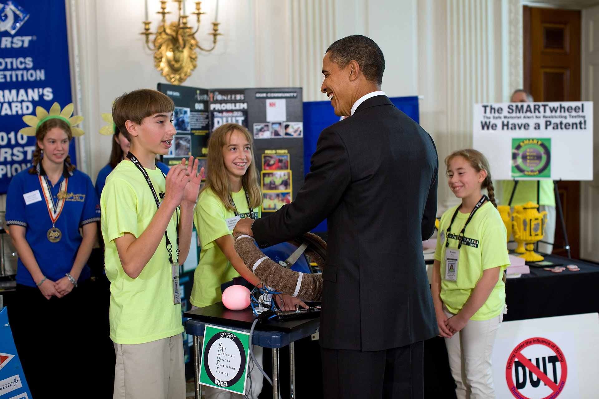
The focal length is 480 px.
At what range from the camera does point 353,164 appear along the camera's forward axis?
1.44 meters

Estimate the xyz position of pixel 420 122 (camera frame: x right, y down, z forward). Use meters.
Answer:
(1.26, -0.80, 4.99)

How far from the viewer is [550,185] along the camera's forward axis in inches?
178

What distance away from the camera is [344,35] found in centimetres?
477

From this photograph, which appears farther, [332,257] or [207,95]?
[207,95]

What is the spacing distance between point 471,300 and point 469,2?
3.78 metres

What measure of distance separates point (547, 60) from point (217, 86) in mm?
3827

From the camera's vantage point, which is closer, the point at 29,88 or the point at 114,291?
the point at 114,291

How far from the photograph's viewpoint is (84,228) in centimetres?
306

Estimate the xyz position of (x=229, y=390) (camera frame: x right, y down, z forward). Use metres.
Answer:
(-0.24, 0.66, 1.65)

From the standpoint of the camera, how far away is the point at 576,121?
4242 millimetres

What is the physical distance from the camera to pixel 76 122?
329 centimetres

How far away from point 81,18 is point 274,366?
3.73 metres

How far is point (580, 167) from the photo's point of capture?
4.24m

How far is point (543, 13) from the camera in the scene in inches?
216

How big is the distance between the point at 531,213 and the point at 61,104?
3.81 m

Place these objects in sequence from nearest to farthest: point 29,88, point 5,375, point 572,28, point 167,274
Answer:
point 167,274
point 5,375
point 29,88
point 572,28

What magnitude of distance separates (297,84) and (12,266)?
294cm

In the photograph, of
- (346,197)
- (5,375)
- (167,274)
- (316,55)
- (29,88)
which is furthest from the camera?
(316,55)

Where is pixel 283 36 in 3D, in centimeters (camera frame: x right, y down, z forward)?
(-16, -163, 482)

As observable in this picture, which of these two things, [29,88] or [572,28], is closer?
[29,88]

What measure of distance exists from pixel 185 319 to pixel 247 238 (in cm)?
210

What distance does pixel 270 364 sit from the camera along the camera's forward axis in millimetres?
2906
